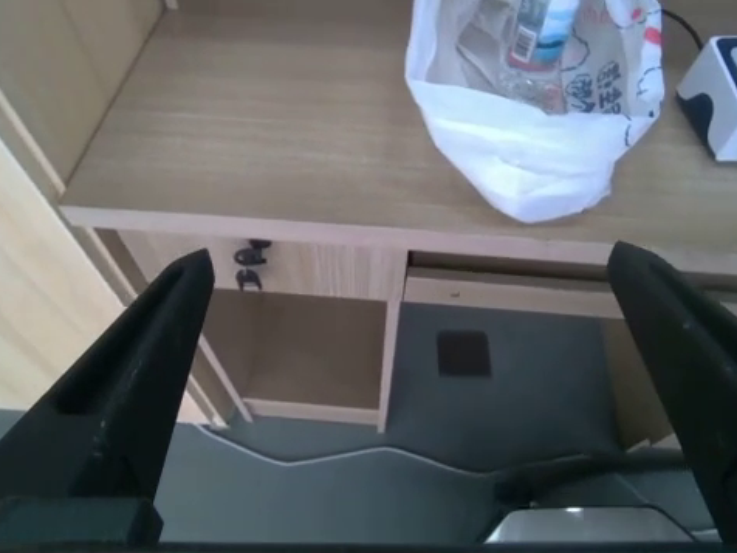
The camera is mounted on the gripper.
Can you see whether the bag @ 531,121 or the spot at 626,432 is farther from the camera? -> the spot at 626,432
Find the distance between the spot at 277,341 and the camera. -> approx. 100.6 cm
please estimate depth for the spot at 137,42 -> approx. 56.2 cm
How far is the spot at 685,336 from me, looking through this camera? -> approx. 9.9 cm
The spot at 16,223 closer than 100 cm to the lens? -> yes
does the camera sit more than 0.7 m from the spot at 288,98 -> no
